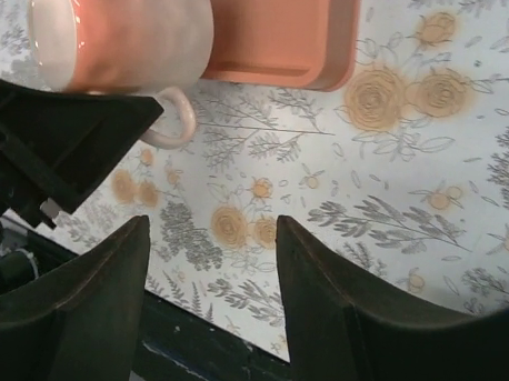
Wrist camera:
Considering only straight-line distance, is the handle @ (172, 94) more than 6.3cm from the gripper's fingertips?
=> Yes
Please indicate whether the robot's gripper is to the left or right of the mug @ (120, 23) in the image.
=> Right
Starting from the mug, which way in the image do you go to reach the handle: up or down?
=> Down
